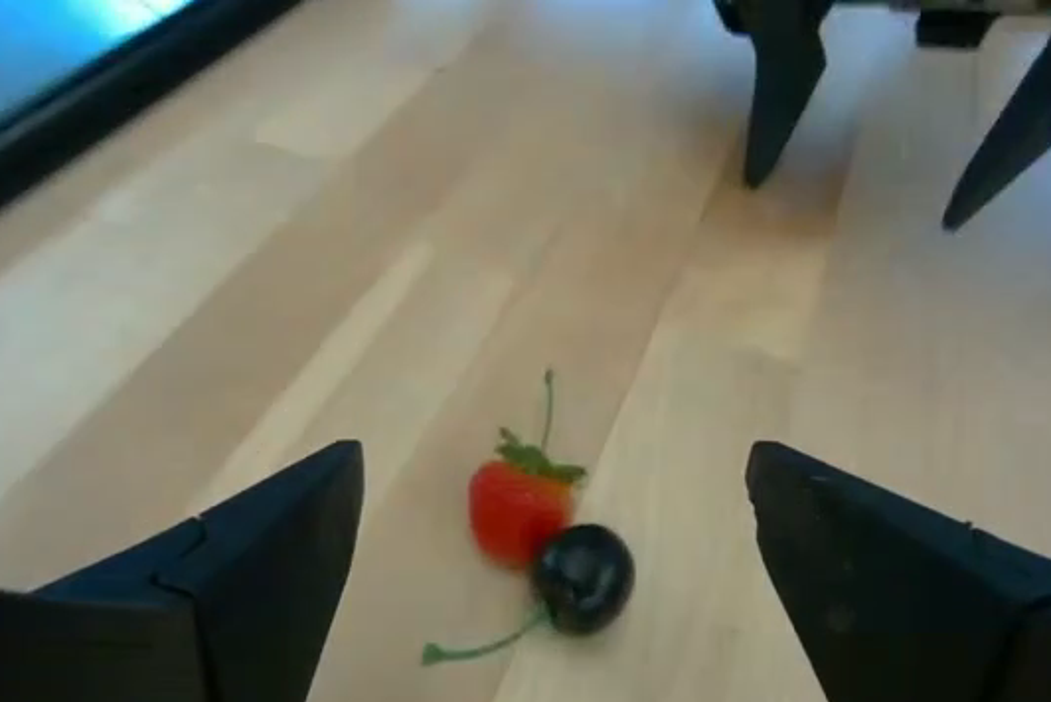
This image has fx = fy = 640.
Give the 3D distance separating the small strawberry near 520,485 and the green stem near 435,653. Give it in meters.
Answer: about 0.045 m
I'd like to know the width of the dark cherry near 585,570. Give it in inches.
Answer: about 0.9 in
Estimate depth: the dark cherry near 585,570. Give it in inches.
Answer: about 5.7 in
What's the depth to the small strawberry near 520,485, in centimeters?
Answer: about 16.5 cm
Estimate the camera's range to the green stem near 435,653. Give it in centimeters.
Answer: about 15.2 cm
